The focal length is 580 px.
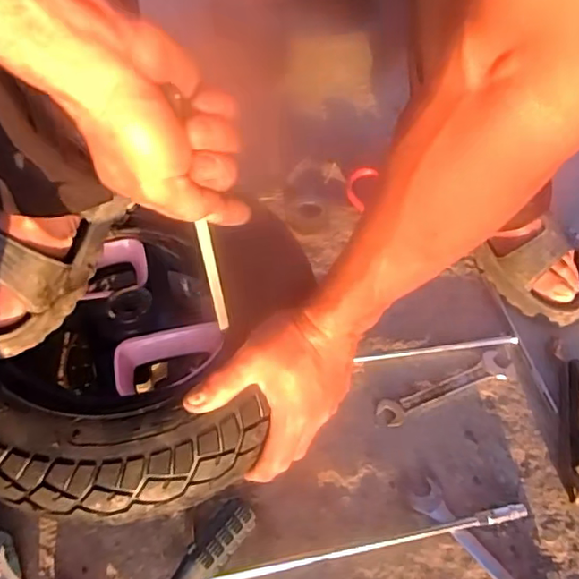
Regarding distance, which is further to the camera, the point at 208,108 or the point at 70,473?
the point at 70,473

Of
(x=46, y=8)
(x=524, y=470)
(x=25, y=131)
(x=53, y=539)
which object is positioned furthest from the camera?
(x=524, y=470)

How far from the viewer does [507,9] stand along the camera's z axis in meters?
0.237

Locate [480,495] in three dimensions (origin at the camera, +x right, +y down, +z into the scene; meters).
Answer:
(0.175, 0.188, 0.529)

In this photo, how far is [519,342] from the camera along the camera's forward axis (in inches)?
24.81

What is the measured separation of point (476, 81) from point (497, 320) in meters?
0.424

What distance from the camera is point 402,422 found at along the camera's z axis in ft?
1.875

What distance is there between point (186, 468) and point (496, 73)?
13.18 inches

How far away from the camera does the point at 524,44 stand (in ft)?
0.803

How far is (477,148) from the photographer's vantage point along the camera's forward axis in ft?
0.950

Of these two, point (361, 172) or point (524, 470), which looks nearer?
point (524, 470)

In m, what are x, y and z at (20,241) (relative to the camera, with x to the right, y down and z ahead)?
(-0.223, -0.040, 0.493)

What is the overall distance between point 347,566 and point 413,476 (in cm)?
10.0

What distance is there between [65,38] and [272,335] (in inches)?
9.50

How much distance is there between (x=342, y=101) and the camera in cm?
97.1

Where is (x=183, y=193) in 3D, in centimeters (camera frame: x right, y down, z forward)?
(-6.0, -5.4, 33.4)

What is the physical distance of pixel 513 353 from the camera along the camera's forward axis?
62.6 cm

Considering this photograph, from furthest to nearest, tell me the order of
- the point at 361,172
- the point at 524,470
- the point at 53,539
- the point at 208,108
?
the point at 361,172 → the point at 524,470 → the point at 53,539 → the point at 208,108

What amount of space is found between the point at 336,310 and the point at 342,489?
0.200 meters

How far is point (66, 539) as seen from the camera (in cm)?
49.3

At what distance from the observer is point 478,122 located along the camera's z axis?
0.931 feet

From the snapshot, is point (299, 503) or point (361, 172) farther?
point (361, 172)

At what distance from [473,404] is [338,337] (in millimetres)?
222
